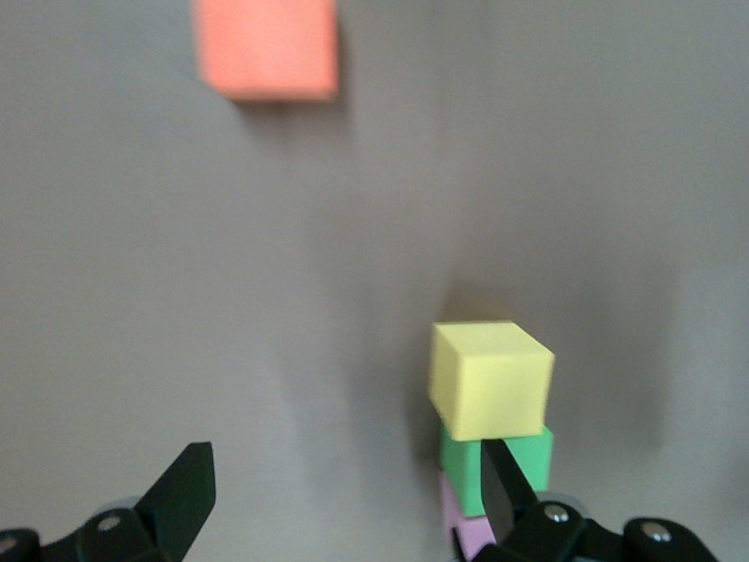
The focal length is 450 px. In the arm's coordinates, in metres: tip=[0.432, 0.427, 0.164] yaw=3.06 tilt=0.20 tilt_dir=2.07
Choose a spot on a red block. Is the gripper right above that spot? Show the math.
Red block: pixel (263, 49)
Where the gripper would land: (333, 302)
Error right in the image ~ -0.031 m
Error up in the image ~ 0.153 m
Image right, in the arm's axes = (cos(yaw), sin(yaw)) = (cos(3.06), sin(3.06)) = (-0.997, 0.082)
Image up, in the arm's axes = (-sin(yaw), cos(yaw)) = (-0.082, -0.997)
Move = error right * image right + error up * image up = -0.031 * (-0.997, 0.082) + 0.153 * (-0.082, -0.997) = (0.018, -0.155) m
Target = tip + move = (0.432, 0.427) + (0.018, -0.155) = (0.450, 0.272) m
Length of the move = sqrt(0.018**2 + (-0.155)**2) = 0.156 m
Lined up (within 0.02 m)? 0.156 >= 0.02, so no
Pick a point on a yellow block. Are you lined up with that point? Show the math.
Yellow block: pixel (489, 381)
Where the gripper would land: (333, 302)
Error right in the image ~ 0.086 m
Error up in the image ~ -0.026 m
Image right, in the arm's axes = (cos(yaw), sin(yaw)) = (cos(3.06), sin(3.06)) = (-0.997, 0.082)
Image up, in the arm's axes = (-sin(yaw), cos(yaw)) = (-0.082, -0.997)
Move = error right * image right + error up * image up = 0.086 * (-0.997, 0.082) + (-0.026) * (-0.082, -0.997) = (-0.084, 0.033) m
Target = tip + move = (0.432, 0.427) + (-0.084, 0.033) = (0.348, 0.460) m
Length of the move = sqrt((-0.084)**2 + 0.033**2) = 0.090 m
Lined up (within 0.02 m)? 0.090 >= 0.02, so no
